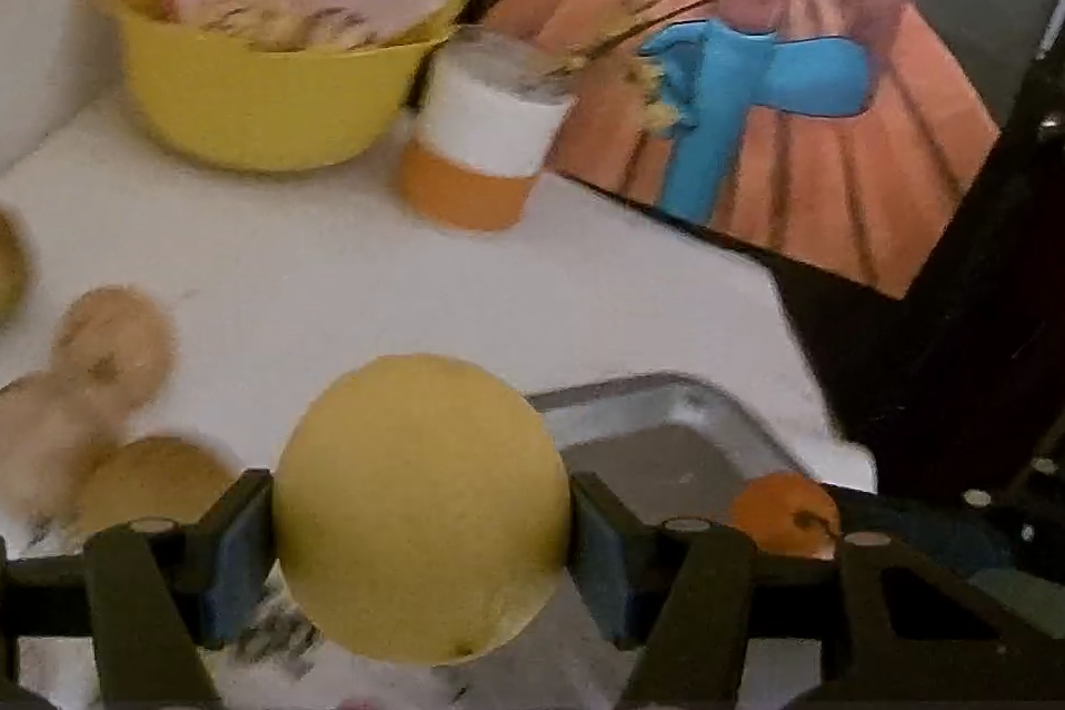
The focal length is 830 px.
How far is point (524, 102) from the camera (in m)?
0.433
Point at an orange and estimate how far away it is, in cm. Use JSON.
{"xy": [786, 514], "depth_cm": 17.5}
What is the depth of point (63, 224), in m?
0.374
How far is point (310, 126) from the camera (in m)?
0.428
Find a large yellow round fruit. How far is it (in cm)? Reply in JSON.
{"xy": [421, 509], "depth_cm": 12.3}
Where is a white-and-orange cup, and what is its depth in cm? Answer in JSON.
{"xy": [496, 107], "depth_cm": 43.5}
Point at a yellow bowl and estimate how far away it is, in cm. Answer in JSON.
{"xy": [211, 97], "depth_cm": 40.5}
